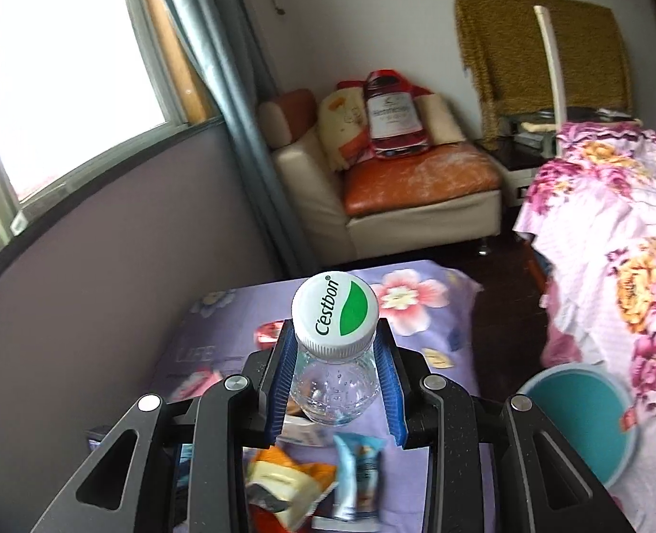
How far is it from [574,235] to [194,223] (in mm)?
998

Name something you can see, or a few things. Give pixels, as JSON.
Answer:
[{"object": "teal bin", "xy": [584, 418]}, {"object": "flowered bedspread", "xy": [650, 257]}, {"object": "clear plastic bottle", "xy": [334, 381]}]

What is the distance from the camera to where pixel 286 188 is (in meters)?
1.088

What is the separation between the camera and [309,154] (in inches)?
41.43

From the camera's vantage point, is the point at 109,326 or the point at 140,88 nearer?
the point at 109,326

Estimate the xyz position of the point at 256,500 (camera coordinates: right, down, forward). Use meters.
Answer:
(-0.080, 0.260, 0.242)

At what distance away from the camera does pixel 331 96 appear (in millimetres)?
1348

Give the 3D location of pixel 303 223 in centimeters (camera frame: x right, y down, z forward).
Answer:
(-10.1, -17.4, 118.3)

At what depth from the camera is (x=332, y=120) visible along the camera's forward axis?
4.219 feet

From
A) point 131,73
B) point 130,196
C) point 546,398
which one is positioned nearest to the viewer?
point 546,398

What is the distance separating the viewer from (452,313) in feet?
1.487

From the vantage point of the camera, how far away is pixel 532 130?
0.996 m

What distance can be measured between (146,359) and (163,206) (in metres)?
0.406

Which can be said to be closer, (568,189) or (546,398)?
(546,398)

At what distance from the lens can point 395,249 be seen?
1201mm

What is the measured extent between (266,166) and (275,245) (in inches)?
14.04

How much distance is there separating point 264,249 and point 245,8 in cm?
129.4

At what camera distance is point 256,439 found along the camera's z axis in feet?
0.214
